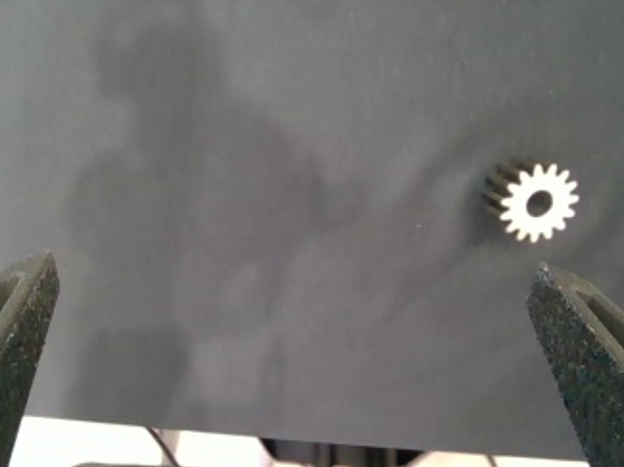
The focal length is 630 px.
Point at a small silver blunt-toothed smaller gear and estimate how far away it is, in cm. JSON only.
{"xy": [530, 198], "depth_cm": 33.4}
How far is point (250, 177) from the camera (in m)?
0.336
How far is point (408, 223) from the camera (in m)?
0.353
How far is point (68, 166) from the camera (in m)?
0.325
